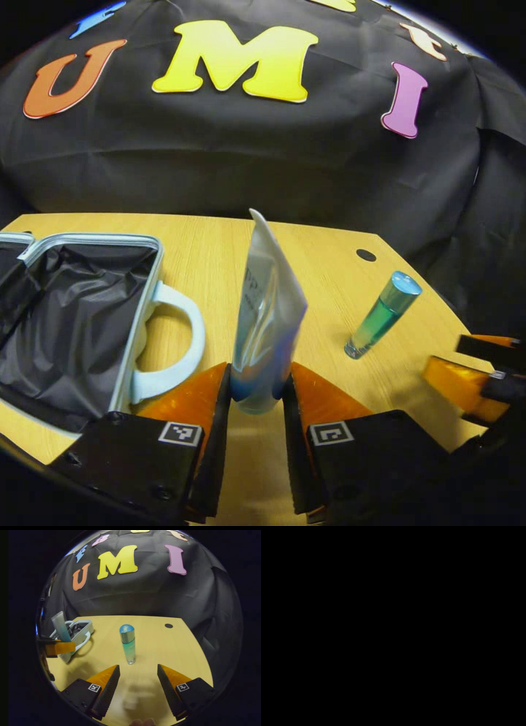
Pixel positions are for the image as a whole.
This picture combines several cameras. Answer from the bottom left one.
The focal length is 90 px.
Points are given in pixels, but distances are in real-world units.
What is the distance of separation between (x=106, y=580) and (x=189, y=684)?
31.33 inches

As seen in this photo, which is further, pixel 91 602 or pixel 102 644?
pixel 91 602

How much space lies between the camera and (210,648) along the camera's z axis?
0.587 metres

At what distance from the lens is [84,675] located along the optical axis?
23.6 cm

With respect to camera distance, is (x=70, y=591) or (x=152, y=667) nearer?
(x=152, y=667)

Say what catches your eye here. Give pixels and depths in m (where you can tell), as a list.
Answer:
- tube (60, 628)
- suitcase (79, 632): 0.365 m
- bottle (128, 644)

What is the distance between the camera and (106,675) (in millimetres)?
107

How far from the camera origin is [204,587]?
464 mm

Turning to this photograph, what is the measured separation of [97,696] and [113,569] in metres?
0.787

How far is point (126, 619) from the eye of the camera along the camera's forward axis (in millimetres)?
618

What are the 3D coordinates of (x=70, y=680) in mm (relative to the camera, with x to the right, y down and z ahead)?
(-223, 201, 207)

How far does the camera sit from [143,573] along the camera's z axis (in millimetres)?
532

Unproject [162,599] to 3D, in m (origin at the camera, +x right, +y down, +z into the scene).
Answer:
(0.232, -0.250, 0.612)

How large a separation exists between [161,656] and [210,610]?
71.6 centimetres

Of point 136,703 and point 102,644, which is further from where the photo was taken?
point 102,644

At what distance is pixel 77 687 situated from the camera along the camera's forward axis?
6.0 cm

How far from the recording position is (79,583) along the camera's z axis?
65.0 centimetres

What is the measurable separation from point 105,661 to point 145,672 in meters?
0.150
